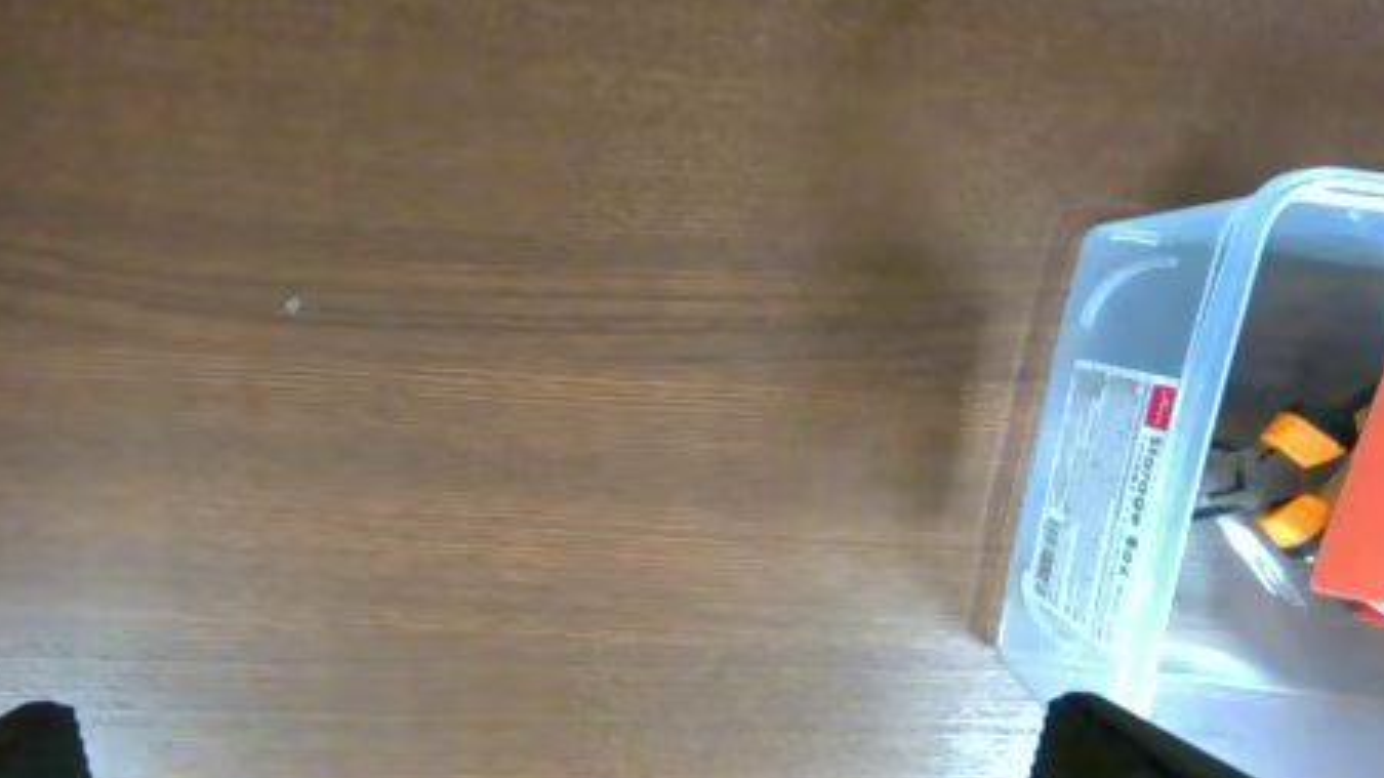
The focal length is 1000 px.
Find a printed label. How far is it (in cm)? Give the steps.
Position in the image: (1114, 416)
Edges: (1069, 624), (1128, 369)
Size in pixels = √((1128 - 1069)² + (624 - 369)²) = 262 px
Real size ≈ 7.8 cm
Distance from the camera = focal length × real size / size in pixels = 1000 × 7.8 / 262 = 29.8 cm
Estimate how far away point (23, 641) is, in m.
0.36
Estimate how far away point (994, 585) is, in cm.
36.3
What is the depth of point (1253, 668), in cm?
36.9
